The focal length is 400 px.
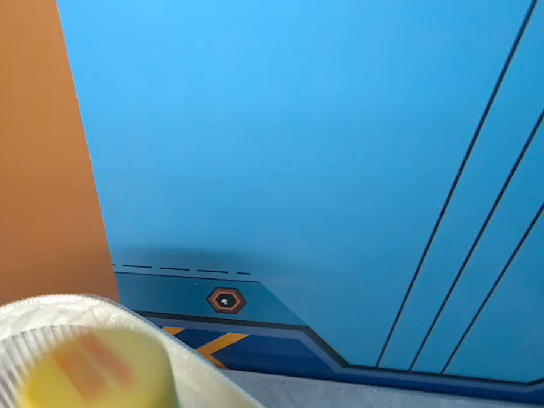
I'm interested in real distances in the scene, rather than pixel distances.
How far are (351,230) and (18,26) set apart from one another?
0.34 meters

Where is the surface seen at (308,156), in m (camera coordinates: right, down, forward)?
(0.025, -0.037, 0.373)

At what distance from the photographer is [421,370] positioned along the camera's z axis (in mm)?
548

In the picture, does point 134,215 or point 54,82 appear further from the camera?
point 134,215

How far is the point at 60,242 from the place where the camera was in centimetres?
41.2

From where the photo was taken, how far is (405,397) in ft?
1.74

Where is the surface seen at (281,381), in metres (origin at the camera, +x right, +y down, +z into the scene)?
(0.009, 0.214, 0.521)

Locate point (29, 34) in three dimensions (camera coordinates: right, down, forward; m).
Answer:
(-0.193, -0.130, 0.293)

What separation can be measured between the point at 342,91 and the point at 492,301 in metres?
0.28

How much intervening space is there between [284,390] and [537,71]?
1.239ft

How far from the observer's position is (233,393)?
185 millimetres

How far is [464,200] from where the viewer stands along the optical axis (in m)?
0.41

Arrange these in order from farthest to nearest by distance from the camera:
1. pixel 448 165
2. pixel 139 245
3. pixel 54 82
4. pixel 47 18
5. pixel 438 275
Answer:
pixel 438 275 > pixel 139 245 > pixel 448 165 > pixel 54 82 > pixel 47 18

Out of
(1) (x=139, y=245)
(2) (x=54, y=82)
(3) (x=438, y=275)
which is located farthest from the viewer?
(3) (x=438, y=275)

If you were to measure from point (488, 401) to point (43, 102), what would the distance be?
0.59m

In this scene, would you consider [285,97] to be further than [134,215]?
No

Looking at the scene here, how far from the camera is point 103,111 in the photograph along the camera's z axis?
0.33 meters

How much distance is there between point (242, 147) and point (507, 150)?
0.663 ft

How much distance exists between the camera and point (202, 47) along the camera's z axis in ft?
1.03

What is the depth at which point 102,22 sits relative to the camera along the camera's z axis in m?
0.30

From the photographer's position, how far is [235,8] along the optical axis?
30.3 cm

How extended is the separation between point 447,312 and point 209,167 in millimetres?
300
